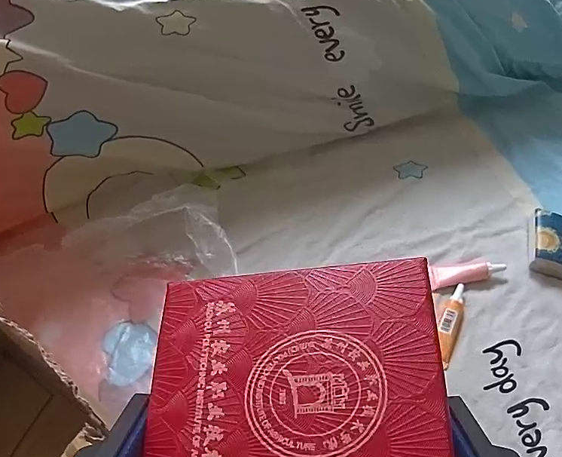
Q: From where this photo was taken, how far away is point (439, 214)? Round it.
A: 43 cm
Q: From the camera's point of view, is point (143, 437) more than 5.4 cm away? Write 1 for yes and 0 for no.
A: 1
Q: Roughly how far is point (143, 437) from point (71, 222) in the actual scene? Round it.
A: 45 cm
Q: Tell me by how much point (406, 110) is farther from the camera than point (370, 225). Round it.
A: 7 cm
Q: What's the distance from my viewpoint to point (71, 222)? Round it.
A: 49 cm
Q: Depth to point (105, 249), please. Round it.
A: 42 cm
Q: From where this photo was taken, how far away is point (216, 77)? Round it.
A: 42 cm
